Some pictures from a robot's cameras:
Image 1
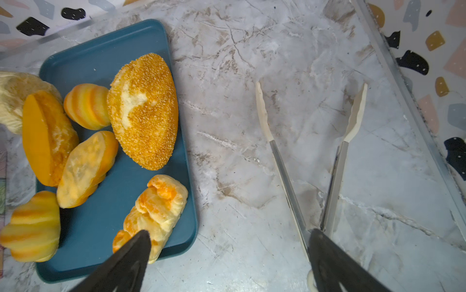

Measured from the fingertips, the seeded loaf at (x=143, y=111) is 18.8 cm away.
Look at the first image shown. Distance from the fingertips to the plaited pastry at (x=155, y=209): 13.8 cm.
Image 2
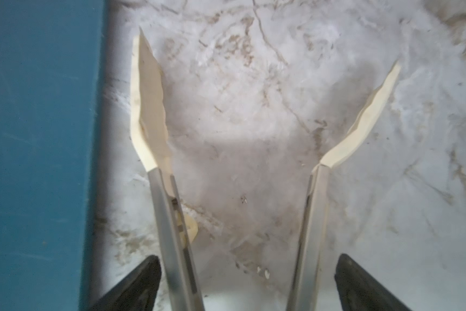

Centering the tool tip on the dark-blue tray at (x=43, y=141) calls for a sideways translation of 13.2 cm to the left.
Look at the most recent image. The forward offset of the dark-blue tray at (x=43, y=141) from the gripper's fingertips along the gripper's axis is 5.2 cm.
